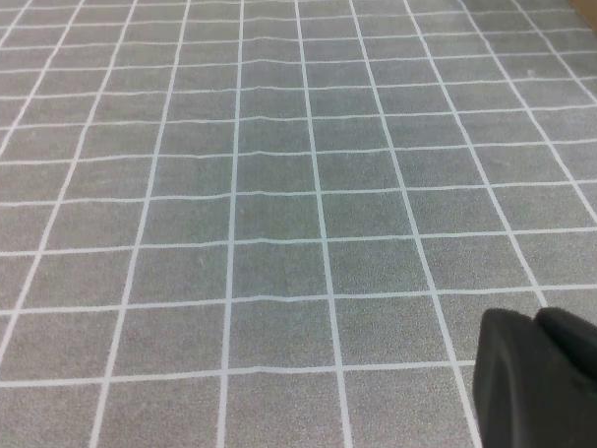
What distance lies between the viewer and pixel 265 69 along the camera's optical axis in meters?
0.429

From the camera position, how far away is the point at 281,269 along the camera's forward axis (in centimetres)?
28.9

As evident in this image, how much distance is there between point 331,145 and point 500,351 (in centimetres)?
27.4

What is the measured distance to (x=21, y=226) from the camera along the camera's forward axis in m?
0.312

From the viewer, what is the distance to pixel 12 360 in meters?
0.252

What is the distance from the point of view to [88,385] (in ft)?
0.798

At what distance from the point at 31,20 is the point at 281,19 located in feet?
0.667

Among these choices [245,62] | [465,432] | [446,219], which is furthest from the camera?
[245,62]

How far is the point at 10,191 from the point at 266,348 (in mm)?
180

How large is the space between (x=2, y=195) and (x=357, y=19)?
0.303m

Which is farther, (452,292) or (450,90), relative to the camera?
(450,90)

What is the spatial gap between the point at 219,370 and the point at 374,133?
18.9 cm

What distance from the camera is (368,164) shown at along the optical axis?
1.144ft

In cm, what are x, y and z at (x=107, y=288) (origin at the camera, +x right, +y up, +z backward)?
(-9.0, -3.0, -28.1)

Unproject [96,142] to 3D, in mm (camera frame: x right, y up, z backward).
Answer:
(-124, 50, -366)

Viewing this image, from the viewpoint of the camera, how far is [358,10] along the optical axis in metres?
0.499

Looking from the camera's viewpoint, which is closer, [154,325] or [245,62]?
[154,325]

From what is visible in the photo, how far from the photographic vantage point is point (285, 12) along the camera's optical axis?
49.6cm

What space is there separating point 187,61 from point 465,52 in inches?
8.11

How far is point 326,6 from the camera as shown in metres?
0.504

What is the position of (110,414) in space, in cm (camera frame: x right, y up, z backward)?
(-7.4, -7.5, -23.4)

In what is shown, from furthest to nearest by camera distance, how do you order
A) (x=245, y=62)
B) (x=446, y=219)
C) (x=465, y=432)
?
(x=245, y=62) > (x=446, y=219) > (x=465, y=432)
